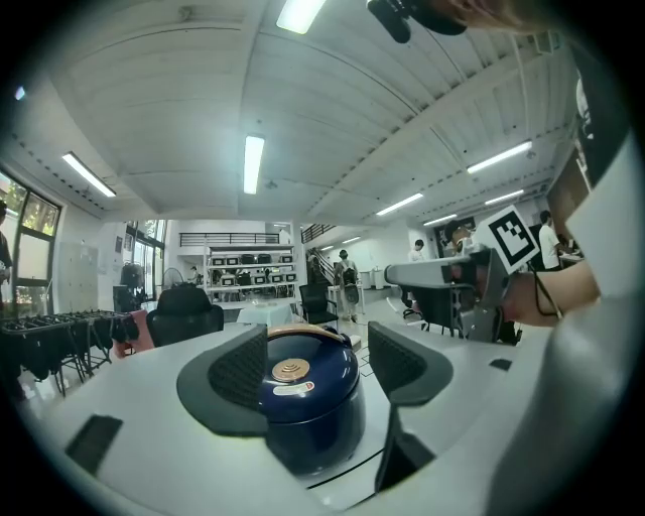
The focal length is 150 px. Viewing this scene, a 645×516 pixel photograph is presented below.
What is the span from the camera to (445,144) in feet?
5.48

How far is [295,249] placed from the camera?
373.6 centimetres

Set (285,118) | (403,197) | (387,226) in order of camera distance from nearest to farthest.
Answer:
(285,118)
(403,197)
(387,226)

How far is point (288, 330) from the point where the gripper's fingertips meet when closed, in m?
0.18

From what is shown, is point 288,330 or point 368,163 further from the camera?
point 368,163

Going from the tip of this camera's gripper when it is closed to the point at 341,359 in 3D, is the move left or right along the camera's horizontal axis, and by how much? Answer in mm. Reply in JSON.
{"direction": "right", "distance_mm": 27}

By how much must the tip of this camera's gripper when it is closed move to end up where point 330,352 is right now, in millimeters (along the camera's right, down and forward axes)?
(9, 129, 140)

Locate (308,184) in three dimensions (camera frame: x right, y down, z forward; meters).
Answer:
(-0.233, -1.330, 2.815)

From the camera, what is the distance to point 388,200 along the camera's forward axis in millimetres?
3689

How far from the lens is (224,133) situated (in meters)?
1.35

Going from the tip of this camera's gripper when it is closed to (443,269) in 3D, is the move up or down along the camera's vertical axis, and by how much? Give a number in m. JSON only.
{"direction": "up", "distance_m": 0.034}

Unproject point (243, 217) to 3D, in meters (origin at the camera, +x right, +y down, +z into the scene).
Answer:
(-1.864, -0.863, 3.384)

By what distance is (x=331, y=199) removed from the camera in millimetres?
3230

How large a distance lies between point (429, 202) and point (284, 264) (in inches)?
175.09

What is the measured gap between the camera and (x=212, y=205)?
2894 mm

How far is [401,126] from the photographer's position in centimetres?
149.5

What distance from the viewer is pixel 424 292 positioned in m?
0.17

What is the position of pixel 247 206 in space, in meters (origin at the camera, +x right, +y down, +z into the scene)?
(-1.739, -1.113, 3.319)

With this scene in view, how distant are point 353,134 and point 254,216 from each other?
9.240 feet

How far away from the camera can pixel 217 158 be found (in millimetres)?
1702

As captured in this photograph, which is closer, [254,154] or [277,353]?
[277,353]

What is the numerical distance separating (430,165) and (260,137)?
2888mm

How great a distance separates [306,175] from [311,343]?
2755mm

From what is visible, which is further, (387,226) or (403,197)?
(387,226)

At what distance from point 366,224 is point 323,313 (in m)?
3.63

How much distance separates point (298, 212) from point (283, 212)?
0.42 m

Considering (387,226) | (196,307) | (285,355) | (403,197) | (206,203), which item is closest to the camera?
(285,355)
